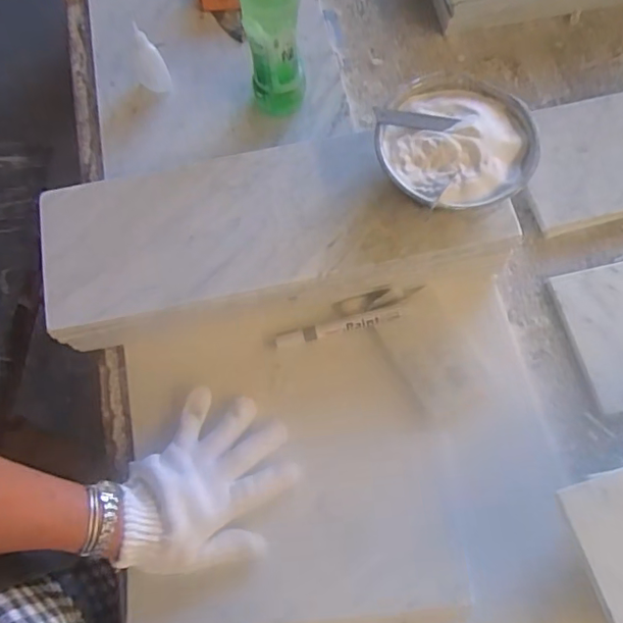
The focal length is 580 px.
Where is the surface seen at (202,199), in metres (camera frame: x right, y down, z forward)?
(-0.107, -0.110, 0.574)

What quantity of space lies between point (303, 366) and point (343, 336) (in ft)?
0.165

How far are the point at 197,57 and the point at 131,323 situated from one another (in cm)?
39.6

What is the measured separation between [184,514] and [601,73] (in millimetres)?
690

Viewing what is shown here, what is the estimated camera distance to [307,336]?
0.597 metres

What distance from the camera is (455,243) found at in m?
0.551

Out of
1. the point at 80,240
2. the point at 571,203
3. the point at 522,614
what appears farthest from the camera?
the point at 571,203

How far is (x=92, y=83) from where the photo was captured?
76.6 cm

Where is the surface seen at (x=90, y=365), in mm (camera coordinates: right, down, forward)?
(-543, 133, 1432)

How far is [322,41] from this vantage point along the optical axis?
0.750 metres

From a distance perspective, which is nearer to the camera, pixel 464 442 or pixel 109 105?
pixel 464 442

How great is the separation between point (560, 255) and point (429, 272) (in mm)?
162

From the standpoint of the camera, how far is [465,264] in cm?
59.2

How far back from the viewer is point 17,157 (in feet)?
2.792

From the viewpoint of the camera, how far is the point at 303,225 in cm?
57.0

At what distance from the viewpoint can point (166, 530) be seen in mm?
494

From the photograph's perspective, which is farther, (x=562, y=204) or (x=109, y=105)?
(x=109, y=105)

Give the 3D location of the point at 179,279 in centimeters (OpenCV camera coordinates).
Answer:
(-12.4, -3.0, 55.1)

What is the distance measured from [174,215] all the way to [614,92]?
537mm

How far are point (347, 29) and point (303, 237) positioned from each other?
361 mm

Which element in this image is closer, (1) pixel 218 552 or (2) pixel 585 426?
(1) pixel 218 552

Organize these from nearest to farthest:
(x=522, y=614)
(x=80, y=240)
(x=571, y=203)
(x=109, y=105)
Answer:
(x=522, y=614), (x=80, y=240), (x=571, y=203), (x=109, y=105)

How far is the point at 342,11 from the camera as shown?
771mm
